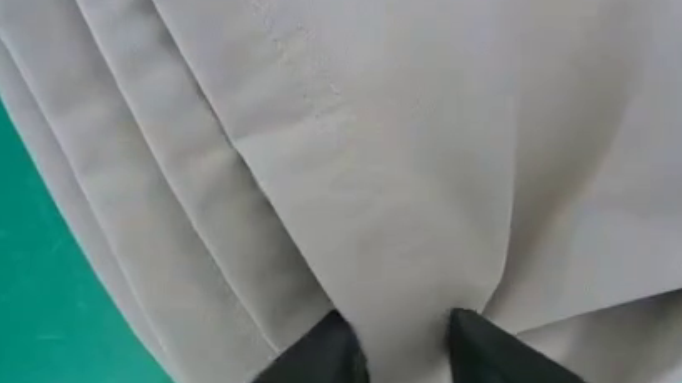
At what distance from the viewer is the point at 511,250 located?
140mm

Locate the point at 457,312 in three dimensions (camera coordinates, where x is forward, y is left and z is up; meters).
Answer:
(0.101, -0.022, -0.023)

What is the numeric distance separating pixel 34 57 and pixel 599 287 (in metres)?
0.16

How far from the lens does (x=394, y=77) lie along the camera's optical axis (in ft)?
0.42

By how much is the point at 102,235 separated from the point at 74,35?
0.05 m

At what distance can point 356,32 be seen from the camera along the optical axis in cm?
13.0

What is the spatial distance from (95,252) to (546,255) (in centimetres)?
12.4

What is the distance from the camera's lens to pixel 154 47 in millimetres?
133

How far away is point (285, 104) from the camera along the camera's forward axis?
12.5 centimetres

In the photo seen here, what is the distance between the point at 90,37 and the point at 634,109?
0.471 feet

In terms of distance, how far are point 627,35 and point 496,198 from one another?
61 millimetres

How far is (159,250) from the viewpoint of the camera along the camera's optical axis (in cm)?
13.9

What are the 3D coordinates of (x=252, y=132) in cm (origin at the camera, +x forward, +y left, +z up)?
(12.6, 2.0, 1.3)

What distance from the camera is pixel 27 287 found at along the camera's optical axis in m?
0.17

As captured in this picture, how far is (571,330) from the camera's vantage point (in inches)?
5.64

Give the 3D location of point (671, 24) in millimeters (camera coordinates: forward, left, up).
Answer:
(149, -89, 45)

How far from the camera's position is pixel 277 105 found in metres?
0.12

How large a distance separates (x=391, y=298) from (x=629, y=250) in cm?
7.1
